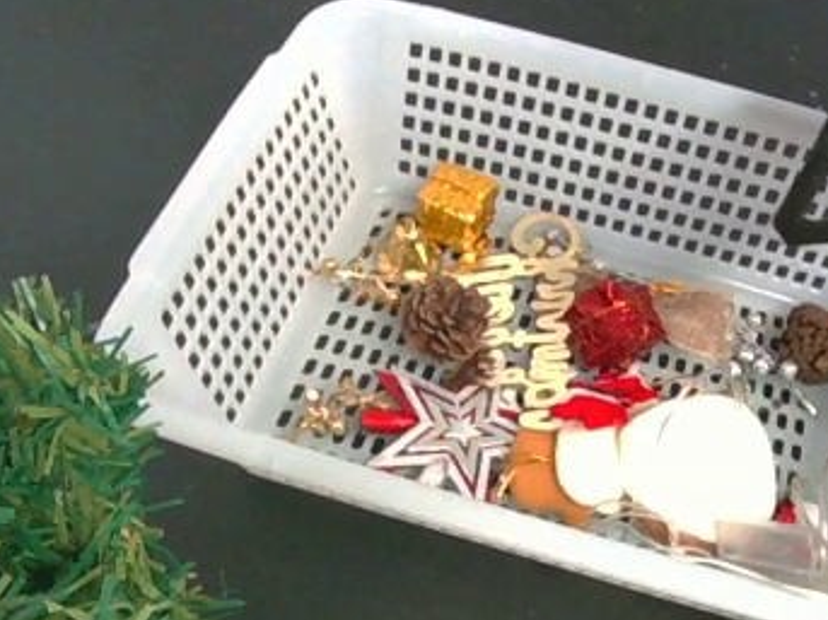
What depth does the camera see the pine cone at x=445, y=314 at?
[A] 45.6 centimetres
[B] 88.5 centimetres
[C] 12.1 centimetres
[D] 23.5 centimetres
A
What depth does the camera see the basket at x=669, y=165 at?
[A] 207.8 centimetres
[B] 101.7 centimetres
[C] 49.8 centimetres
C
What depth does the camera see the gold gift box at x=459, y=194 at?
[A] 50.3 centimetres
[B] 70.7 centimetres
A
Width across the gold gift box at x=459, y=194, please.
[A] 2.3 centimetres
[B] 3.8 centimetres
B
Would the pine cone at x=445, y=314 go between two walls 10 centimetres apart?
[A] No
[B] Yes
B
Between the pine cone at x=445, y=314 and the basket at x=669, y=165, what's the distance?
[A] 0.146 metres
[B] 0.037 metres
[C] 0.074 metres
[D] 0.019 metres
A
